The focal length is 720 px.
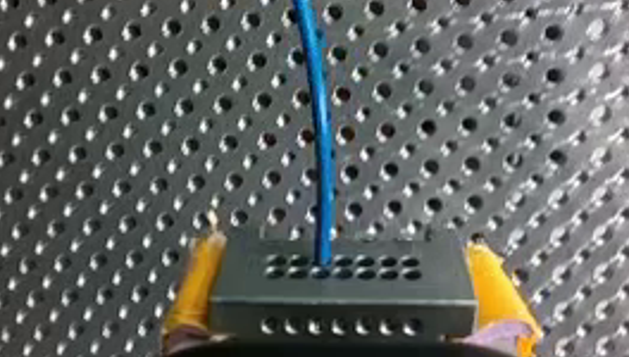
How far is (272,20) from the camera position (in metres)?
0.344

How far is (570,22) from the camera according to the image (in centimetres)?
32.6

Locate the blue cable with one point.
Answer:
(313, 58)

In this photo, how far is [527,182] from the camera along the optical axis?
348 millimetres

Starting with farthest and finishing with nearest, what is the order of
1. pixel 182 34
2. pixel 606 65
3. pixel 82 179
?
pixel 82 179
pixel 182 34
pixel 606 65

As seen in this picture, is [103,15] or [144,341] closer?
[103,15]

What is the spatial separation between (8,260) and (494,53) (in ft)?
0.916

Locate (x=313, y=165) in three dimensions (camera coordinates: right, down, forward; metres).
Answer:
(-0.001, -0.007, 0.360)

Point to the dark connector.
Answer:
[341, 303]

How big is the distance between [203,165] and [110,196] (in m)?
0.054

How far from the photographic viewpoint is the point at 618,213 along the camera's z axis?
0.346m

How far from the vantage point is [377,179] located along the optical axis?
35.8 centimetres

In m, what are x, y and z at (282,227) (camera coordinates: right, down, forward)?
(-0.017, 0.025, 0.370)

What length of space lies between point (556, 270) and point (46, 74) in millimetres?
276

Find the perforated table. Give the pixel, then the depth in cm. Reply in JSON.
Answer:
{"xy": [601, 94], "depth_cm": 33.3}

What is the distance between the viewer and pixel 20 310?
406 millimetres

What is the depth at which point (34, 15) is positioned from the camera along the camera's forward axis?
1.183ft

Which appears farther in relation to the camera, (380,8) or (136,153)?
(136,153)

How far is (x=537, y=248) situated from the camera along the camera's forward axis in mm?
356

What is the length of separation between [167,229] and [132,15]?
4.38 inches
